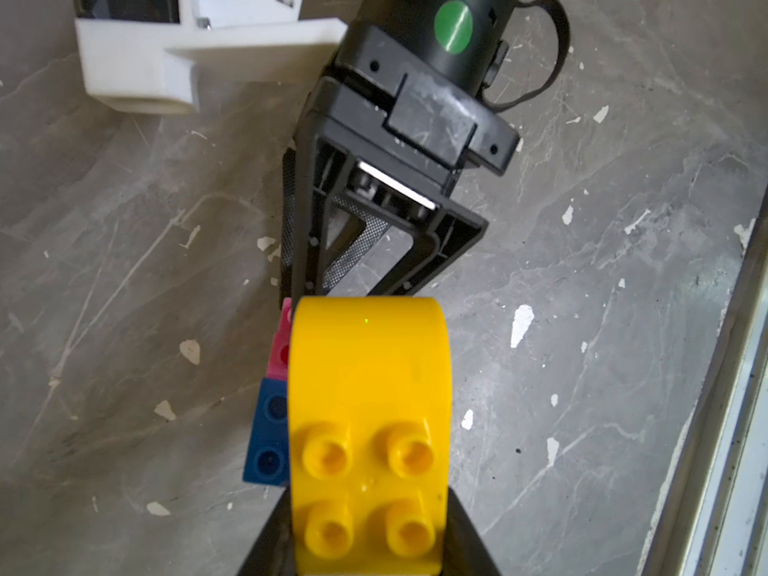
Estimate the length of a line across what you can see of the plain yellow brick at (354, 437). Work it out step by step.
Real span: about 3.2 cm
Opposite edges: (289, 437), (450, 437)
Apparent span = 450 - 289 = 161 px
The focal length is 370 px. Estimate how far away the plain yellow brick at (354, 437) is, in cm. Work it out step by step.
Distance from the camera = focal length * real span / apparent span = 370 * 3.2 / 161 = 7.4 cm
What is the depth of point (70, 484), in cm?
17.7
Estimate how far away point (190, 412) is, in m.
0.190
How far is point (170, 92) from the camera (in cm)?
12.6
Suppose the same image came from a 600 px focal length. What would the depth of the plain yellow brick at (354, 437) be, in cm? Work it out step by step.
Distance from the camera = focal length * real span / apparent span = 600 * 3.2 / 161 = 11.9 cm
